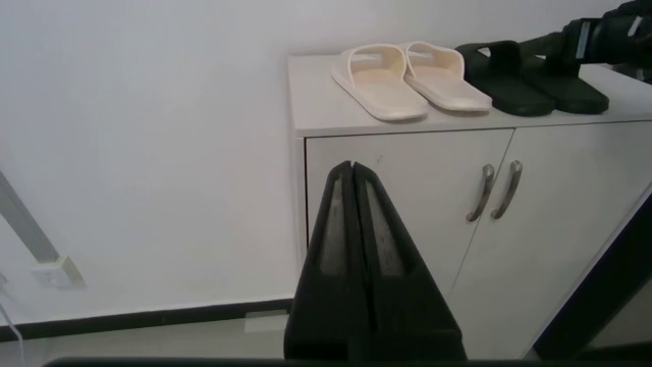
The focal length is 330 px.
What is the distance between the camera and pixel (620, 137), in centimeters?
39.1
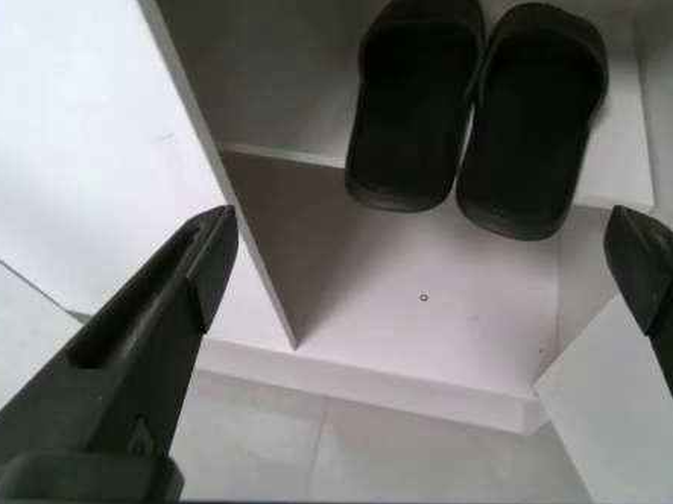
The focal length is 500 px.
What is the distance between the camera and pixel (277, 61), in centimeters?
39.7
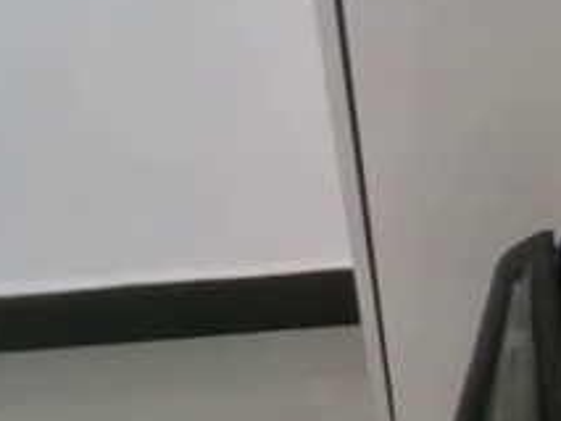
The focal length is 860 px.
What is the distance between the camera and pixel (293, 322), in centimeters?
78.7
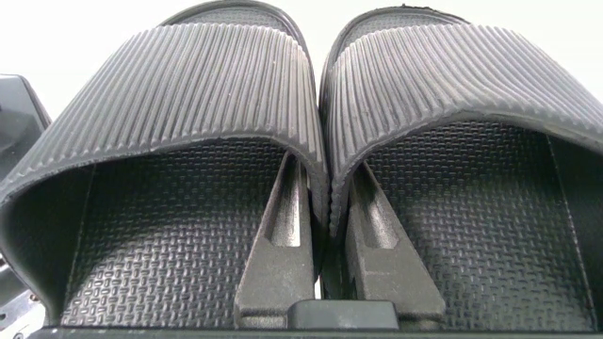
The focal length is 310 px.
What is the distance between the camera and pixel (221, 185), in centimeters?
11.0
